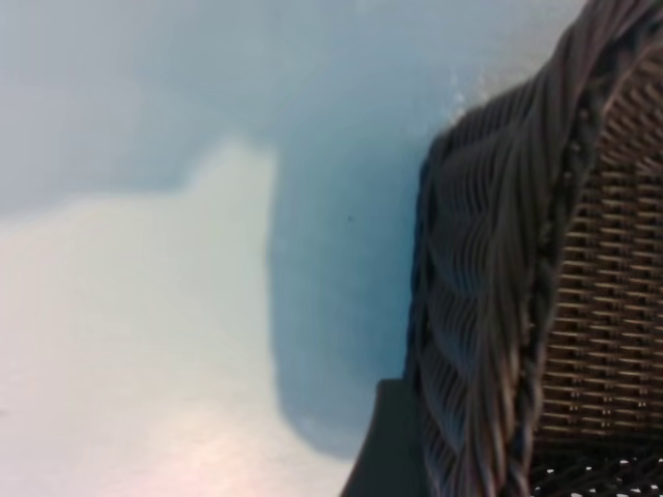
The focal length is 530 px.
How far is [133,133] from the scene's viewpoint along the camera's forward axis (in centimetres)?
16.2

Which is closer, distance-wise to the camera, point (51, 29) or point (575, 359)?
point (51, 29)

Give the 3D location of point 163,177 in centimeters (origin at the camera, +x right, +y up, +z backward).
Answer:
(-5.5, 1.8, -16.8)

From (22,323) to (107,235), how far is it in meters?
0.034

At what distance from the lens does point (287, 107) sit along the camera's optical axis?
0.182 metres

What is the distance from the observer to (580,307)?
21.1 centimetres

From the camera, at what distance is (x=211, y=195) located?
0.175 m

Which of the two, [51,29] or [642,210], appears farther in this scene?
[642,210]

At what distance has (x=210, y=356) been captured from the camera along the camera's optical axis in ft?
0.601

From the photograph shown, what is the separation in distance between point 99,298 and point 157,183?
0.129ft

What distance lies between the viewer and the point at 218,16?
16.9 centimetres

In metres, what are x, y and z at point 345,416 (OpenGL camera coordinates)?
(0.003, -0.071, -0.210)

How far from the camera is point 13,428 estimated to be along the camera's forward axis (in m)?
0.161

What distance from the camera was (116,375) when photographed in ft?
0.562

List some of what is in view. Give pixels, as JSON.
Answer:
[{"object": "basket", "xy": [497, 311]}]

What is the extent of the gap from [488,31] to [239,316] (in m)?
0.142

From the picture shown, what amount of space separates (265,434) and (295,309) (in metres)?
0.048
